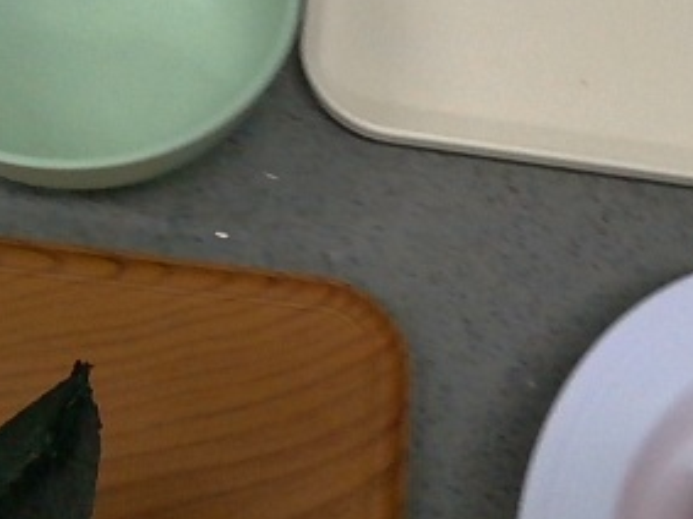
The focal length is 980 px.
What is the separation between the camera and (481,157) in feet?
1.18

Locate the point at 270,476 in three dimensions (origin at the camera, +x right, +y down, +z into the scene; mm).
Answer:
(-22, 64, 292)

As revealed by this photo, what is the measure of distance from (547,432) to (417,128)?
4.85 inches

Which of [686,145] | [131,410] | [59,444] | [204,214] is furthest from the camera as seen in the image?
[686,145]

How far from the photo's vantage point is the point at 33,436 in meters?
0.09

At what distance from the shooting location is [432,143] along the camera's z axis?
13.62 inches

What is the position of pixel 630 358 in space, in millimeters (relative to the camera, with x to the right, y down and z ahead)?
(89, 31, 302)

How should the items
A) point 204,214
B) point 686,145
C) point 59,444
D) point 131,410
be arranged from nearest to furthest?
point 59,444 < point 131,410 < point 204,214 < point 686,145

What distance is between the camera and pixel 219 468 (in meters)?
0.29

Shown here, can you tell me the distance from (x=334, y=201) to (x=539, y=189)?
0.08m

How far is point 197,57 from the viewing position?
340 mm

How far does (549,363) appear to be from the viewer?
33.1 centimetres

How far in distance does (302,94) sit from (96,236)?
0.297ft

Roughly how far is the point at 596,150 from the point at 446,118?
0.06 meters

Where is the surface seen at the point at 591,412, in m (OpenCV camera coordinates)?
(0.074, 0.046, 0.293)

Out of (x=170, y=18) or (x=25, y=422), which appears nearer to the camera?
(x=25, y=422)

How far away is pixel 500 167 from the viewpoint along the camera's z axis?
1.178 feet

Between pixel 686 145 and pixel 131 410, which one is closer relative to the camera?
pixel 131 410

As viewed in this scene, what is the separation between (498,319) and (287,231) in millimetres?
78

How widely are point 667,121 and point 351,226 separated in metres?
0.14

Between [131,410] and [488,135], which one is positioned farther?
[488,135]

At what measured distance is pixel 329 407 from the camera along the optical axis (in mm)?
301

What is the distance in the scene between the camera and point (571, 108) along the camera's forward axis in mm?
371
